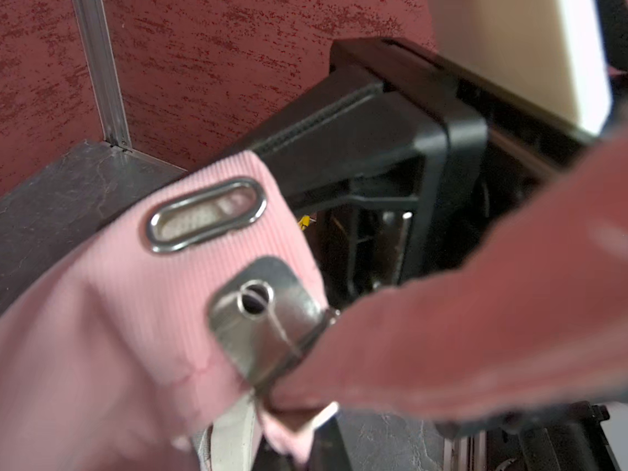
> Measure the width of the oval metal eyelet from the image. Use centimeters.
1.1 centimeters
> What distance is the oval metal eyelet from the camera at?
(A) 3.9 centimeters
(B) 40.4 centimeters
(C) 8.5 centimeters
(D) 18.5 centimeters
C
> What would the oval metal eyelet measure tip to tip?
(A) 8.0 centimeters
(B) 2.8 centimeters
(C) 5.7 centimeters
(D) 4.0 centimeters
B
